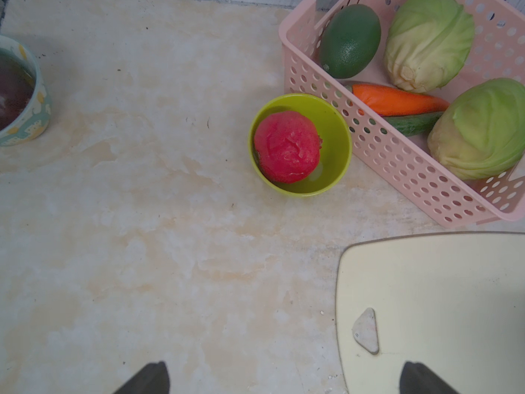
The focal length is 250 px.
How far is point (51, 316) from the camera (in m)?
0.27
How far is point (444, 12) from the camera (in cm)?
26.3
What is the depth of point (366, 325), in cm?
28.0
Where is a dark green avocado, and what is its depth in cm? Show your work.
Position in the image: (350, 41)
Edge pixels: (326, 24), (372, 57)
Apparent size = sqrt((372 - 326)**2 + (57 - 24)**2) = 57 px
True size ~ 6.6 cm
Distance from the camera = focal length * true size / apparent size = 250 * 6.6 / 57 = 28.9 cm
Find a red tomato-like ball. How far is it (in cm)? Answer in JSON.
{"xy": [286, 151], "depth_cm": 24.6}
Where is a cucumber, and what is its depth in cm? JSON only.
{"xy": [414, 122], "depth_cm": 30.5}
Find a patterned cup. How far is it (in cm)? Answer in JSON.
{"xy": [26, 133], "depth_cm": 27.3}
